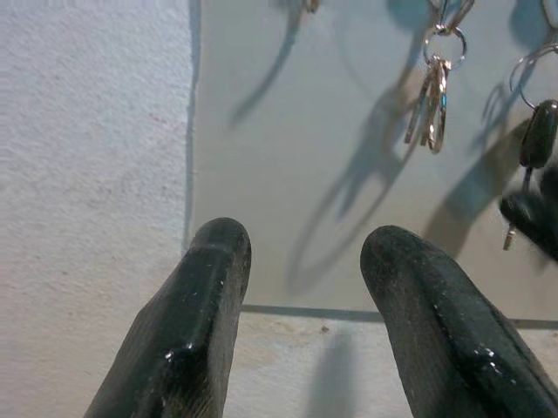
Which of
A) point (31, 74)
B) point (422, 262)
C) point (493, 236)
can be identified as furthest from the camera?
point (493, 236)

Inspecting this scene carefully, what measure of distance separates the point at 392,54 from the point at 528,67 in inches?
2.81

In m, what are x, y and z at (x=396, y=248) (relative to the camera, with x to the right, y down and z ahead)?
(0.029, 0.010, 0.088)

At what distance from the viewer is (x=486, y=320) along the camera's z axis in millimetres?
61

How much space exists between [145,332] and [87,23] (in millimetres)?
159

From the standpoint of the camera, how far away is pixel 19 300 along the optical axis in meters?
0.21

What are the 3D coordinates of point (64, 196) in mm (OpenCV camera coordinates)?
(-117, -7, 188)

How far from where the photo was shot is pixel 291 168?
18.8cm

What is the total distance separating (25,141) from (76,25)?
0.06 metres

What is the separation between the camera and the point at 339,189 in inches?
7.64

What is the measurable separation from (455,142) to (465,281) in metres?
0.14

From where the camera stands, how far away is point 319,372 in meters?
0.25

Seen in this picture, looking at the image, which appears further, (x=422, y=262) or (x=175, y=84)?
(x=175, y=84)

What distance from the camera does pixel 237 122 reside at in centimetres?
17.8

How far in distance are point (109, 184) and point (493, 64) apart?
0.21 m

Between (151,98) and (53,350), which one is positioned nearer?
(151,98)

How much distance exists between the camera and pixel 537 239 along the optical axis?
0.13 meters

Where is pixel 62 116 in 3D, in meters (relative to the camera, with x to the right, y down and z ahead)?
(-0.109, -0.046, 0.173)

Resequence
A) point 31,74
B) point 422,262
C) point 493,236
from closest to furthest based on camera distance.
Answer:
point 422,262 → point 31,74 → point 493,236

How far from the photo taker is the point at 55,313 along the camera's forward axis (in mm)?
216

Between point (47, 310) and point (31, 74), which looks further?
point (47, 310)

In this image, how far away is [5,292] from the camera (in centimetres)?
20.8

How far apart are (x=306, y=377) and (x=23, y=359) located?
0.19 m
